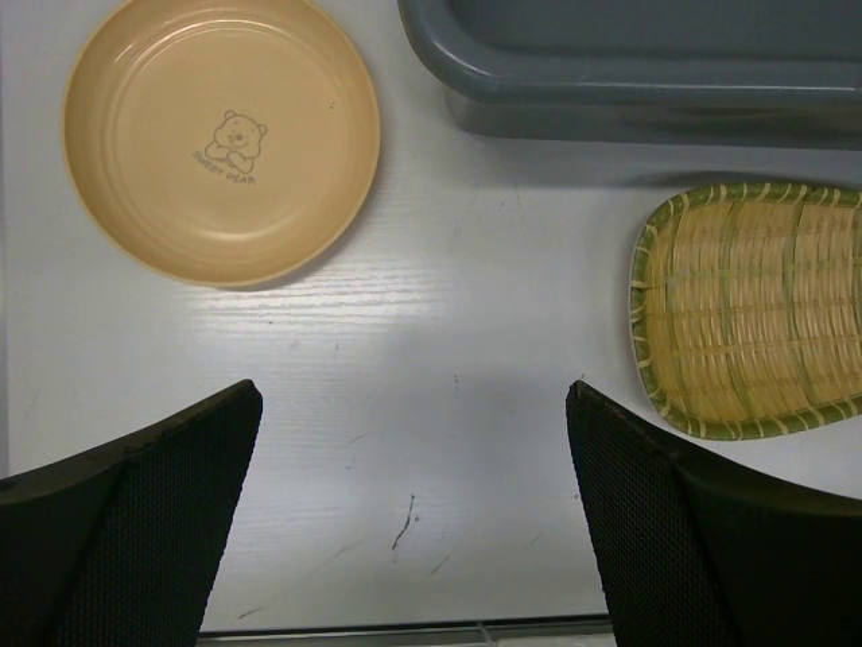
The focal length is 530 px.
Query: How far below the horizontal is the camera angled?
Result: Approx. 87 deg
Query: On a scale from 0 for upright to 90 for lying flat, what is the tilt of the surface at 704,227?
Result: Approx. 63 deg
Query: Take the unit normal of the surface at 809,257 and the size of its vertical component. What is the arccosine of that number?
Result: Approx. 13 deg
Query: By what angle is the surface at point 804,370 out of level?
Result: Approx. 17 deg
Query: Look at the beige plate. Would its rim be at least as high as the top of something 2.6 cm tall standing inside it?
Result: No
